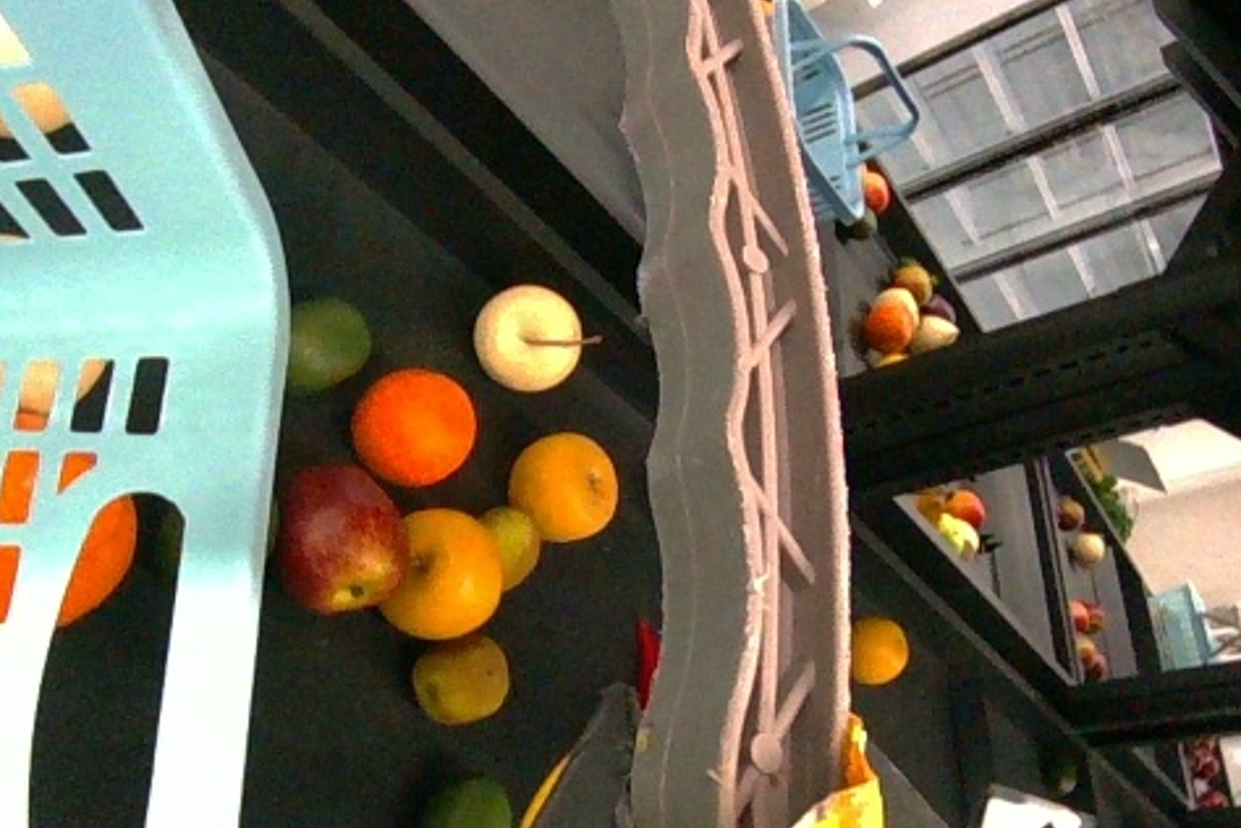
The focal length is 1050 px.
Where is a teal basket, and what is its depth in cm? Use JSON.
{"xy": [24, 195], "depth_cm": 25.7}
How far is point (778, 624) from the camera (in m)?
0.081
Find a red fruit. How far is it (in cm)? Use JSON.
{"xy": [344, 543], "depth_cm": 58.6}
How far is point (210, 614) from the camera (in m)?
0.248
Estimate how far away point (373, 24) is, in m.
0.768
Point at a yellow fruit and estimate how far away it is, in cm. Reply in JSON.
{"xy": [564, 483], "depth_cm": 79.0}
